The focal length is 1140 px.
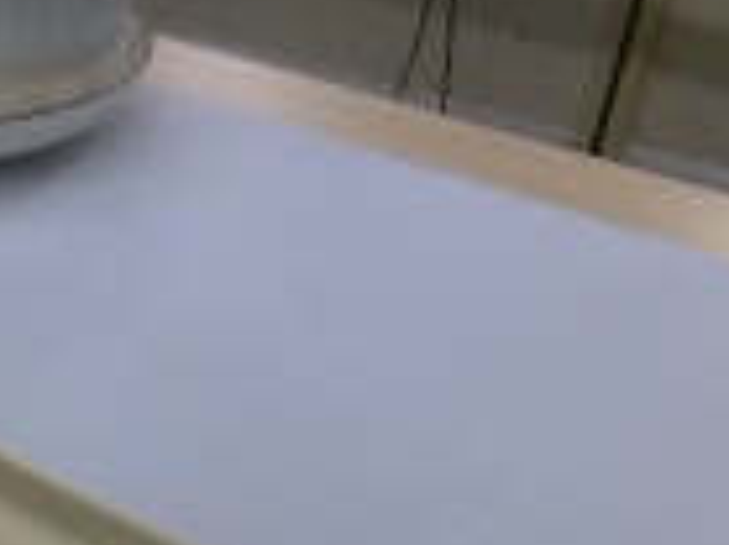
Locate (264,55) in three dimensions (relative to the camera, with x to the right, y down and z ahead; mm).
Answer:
(-154, -330, 1728)

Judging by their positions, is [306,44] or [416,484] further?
[306,44]

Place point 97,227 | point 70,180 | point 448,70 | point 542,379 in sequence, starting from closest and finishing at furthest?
point 542,379
point 97,227
point 70,180
point 448,70

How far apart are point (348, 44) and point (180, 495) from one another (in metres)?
1.46

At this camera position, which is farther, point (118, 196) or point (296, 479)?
point (118, 196)

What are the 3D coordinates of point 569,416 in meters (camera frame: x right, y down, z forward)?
(0.054, 0.040, 0.335)

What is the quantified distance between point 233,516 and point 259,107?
29.5 cm

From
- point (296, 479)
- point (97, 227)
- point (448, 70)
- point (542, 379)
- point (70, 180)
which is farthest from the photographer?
point (448, 70)

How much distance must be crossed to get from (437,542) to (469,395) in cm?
6.1

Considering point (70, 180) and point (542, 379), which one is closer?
point (542, 379)

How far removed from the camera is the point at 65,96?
0.40m

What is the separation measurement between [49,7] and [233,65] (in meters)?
0.21

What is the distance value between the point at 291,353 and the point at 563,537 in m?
0.09

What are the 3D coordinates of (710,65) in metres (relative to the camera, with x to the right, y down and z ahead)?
(0.428, -0.266, 1.560)

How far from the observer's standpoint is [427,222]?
41.6cm

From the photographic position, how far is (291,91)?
22.12 inches

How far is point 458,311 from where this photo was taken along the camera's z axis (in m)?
0.37

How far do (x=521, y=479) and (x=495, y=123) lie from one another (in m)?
1.40

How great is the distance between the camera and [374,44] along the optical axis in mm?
1670

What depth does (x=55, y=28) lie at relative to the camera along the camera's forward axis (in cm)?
38.4

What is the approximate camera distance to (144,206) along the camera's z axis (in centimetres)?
39.4

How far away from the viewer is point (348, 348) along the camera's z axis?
1.128 ft

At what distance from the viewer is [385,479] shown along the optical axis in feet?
0.98
